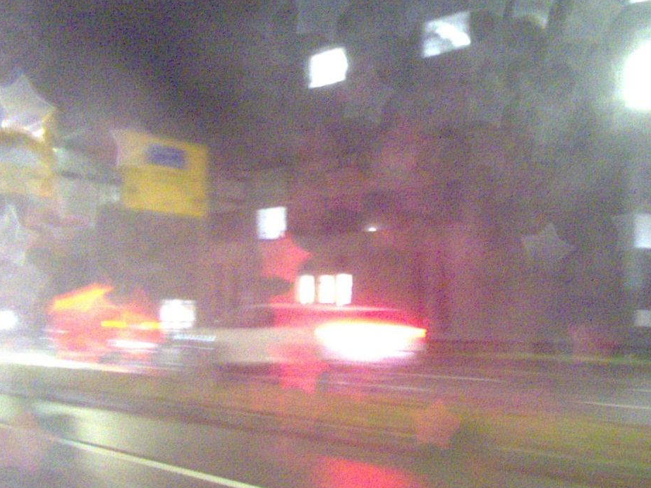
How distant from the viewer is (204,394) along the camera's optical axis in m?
9.89

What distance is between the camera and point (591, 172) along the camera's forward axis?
28226 mm

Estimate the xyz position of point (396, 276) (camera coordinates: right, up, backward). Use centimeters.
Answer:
(348, -154, -3401)

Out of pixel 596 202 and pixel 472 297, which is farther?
pixel 472 297

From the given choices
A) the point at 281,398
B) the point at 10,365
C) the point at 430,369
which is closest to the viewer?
the point at 281,398

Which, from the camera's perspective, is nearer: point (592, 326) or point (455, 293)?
point (592, 326)

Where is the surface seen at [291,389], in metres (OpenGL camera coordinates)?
(-0.48, -2.04, -10.06)

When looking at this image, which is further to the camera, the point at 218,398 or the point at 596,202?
the point at 596,202

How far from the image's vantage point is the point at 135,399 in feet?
32.6

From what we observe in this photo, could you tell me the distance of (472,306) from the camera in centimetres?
3128

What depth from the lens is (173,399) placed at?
9.58 m

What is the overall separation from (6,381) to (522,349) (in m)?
18.7

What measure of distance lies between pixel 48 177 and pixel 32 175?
524mm

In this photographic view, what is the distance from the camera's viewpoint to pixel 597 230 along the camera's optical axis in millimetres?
27898

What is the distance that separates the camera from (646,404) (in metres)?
10.3

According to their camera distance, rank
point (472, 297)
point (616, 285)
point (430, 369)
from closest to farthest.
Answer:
1. point (430, 369)
2. point (616, 285)
3. point (472, 297)

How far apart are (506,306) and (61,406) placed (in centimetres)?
2289

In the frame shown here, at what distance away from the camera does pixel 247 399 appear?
9251mm

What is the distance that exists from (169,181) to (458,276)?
1332 centimetres

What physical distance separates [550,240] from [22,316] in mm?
45476

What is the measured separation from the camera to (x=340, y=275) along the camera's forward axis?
3684cm

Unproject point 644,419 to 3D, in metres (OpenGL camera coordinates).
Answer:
(4.00, -2.13, -8.60)

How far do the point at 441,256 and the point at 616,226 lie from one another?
7.94 metres
